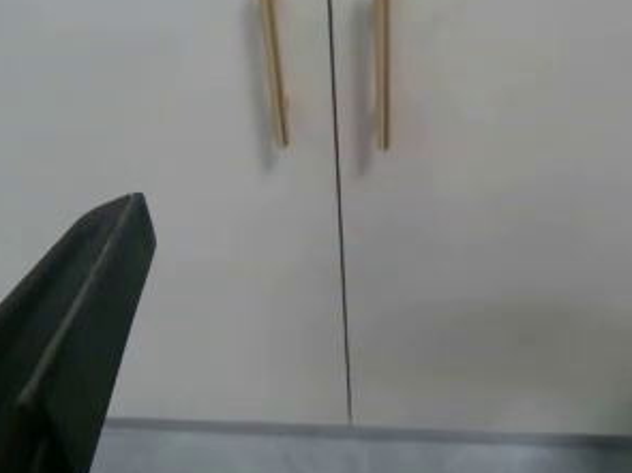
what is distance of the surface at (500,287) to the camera 71.4 cm
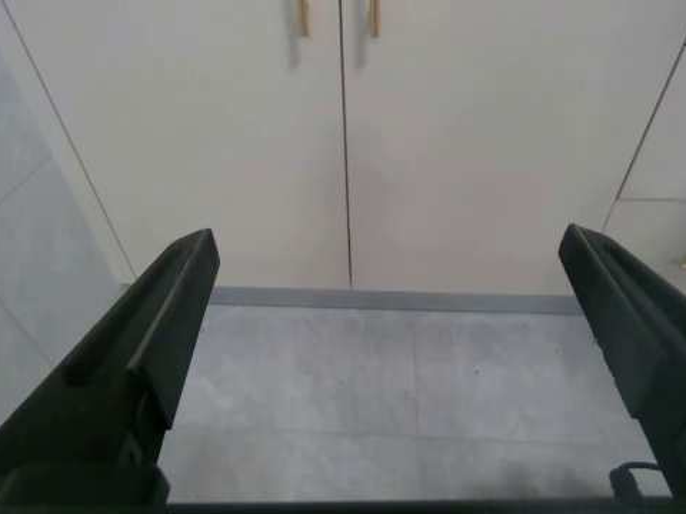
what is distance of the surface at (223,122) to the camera 66.7 cm
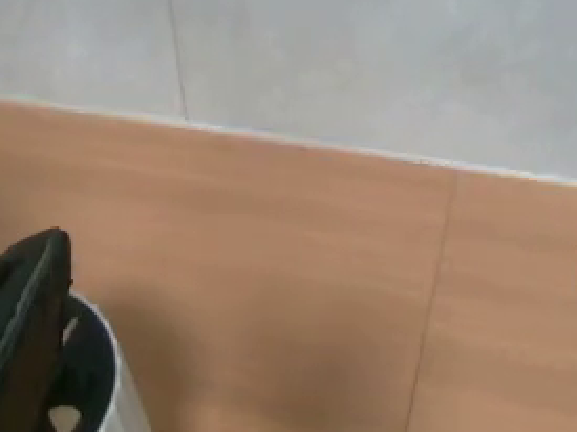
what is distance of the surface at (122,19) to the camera 78.5 cm
